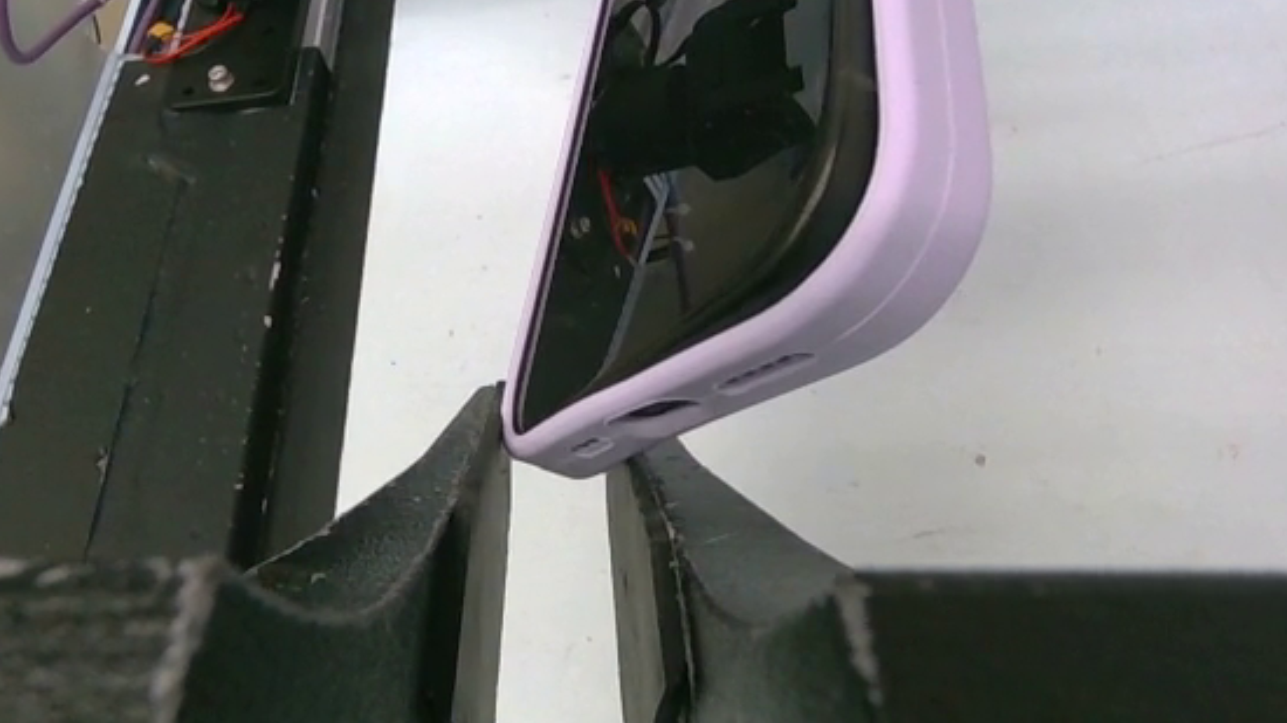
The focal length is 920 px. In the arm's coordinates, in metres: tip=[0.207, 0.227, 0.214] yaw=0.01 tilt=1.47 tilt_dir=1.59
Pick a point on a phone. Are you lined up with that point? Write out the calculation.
Phone: at (691, 244)
Where the gripper would land if it went straight down: (557, 406)
Gap right in the image ~ 0.021 m
Gap up in the image ~ -0.006 m, ignoring height (the point only appears above the landing spot because of the viewpoint)
Image right, in the arm's axes = (cos(yaw), sin(yaw)) = (cos(0.01), sin(0.01)) = (1.000, 0.010)
Image up, in the arm's axes = (-sin(yaw), cos(yaw)) = (-0.010, 1.000)
Move = gap right * image right + gap up * image up = 0.021 * (1.000, 0.010) + (-0.006) * (-0.010, 1.000) = (0.021, -0.006) m
Target = tip + move = (0.207, 0.227) + (0.021, -0.006) = (0.228, 0.221) m
Length of the move = sqrt(0.021**2 + (-0.006)**2) = 0.022 m
Lined up (within 0.02 m)? 0.022 >= 0.02, so no
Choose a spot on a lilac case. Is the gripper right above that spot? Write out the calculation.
Lilac case: at (899, 260)
Where the gripper would land if it went straight down: (557, 406)
Gap right in the image ~ 0.036 m
Gap up in the image ~ -0.027 m, ignoring height (the point only appears above the landing spot because of the viewpoint)
Image right, in the arm's axes = (cos(yaw), sin(yaw)) = (cos(0.01), sin(0.01)) = (1.000, 0.010)
Image up, in the arm's axes = (-sin(yaw), cos(yaw)) = (-0.010, 1.000)
Move = gap right * image right + gap up * image up = 0.036 * (1.000, 0.010) + (-0.027) * (-0.010, 1.000) = (0.036, -0.027) m
Target = tip + move = (0.207, 0.227) + (0.036, -0.027) = (0.243, 0.200) m
Length of the move = sqrt(0.036**2 + (-0.027)**2) = 0.045 m
Lined up (within 0.02 m)? 0.045 >= 0.02, so no
